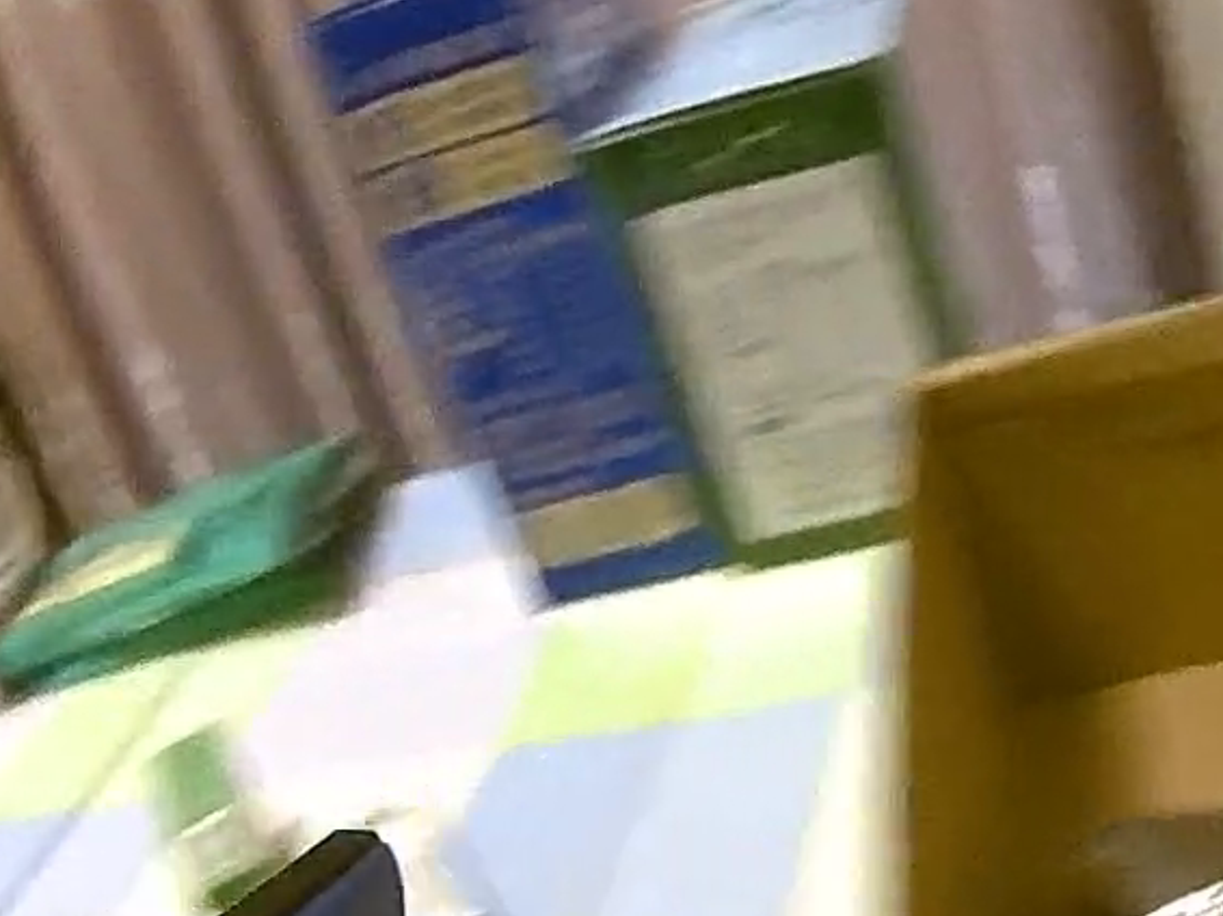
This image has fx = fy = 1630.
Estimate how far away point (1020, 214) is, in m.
1.617
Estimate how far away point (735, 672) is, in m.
0.635
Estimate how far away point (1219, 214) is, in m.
1.557
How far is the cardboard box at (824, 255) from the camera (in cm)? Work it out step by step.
Real span ≈ 11.8 cm
Opposite edges: (638, 281), (934, 240)
Span in the image = √((934 − 638)² + (281 − 240)²) = 299 px
Distance = focal length × real span ÷ span in the image = 1630 × 11.8 ÷ 299 = 64.3 cm
